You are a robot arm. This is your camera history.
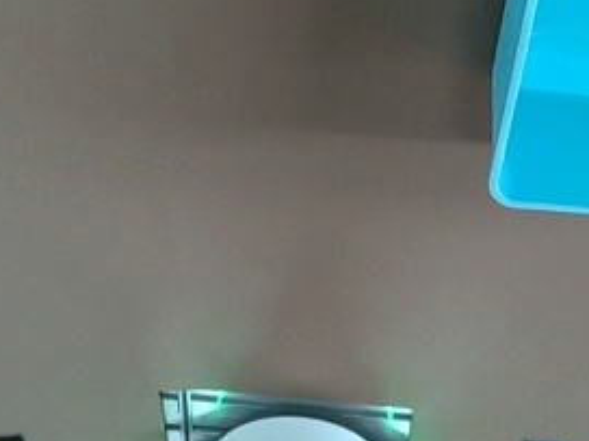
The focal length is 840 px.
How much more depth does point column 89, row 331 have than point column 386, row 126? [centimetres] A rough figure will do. 14
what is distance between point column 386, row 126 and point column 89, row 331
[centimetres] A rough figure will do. 28
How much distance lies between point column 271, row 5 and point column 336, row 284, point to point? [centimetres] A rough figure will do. 21
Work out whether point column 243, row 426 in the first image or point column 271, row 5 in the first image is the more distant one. point column 243, row 426 in the first image
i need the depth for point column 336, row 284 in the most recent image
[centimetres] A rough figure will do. 58
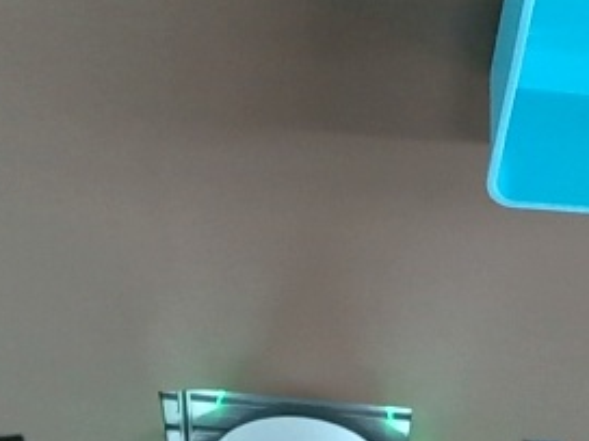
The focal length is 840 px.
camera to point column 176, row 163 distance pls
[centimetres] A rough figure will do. 53
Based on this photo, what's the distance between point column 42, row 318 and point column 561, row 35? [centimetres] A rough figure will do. 41
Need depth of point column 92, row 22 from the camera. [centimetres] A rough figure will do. 47
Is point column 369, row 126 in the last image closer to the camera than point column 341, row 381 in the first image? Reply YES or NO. YES.
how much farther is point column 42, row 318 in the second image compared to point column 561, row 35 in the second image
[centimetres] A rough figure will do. 18
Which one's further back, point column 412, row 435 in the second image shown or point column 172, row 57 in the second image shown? point column 412, row 435 in the second image shown
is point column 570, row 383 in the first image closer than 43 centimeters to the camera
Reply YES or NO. NO.
